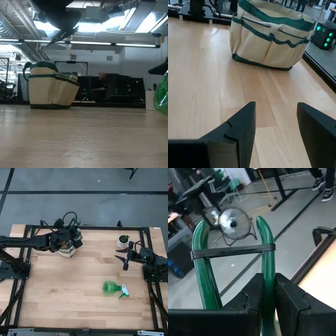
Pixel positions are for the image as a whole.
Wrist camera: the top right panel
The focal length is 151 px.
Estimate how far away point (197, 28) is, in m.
0.540
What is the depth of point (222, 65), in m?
0.382
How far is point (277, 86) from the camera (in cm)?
35.9
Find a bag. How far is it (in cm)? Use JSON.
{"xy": [269, 34], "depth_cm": 33.2}
